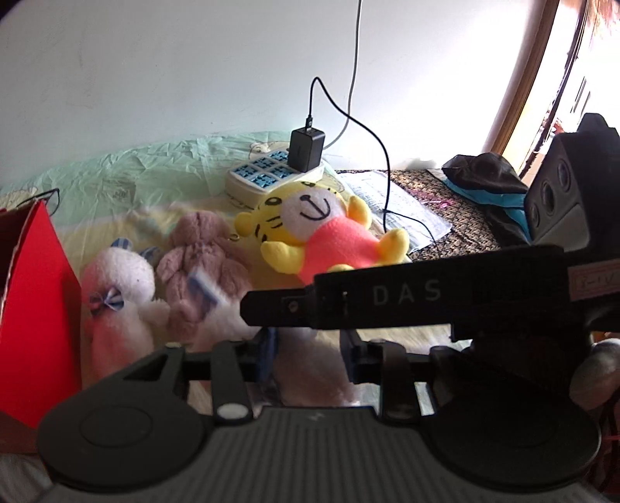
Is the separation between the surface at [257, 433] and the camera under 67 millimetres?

yes

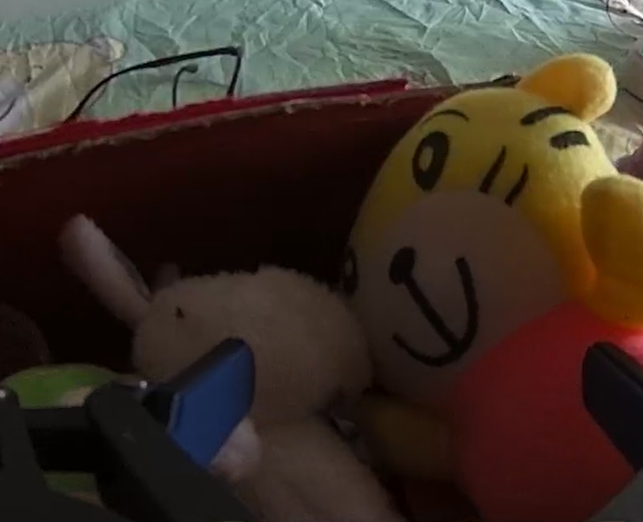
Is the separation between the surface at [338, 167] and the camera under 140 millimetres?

no

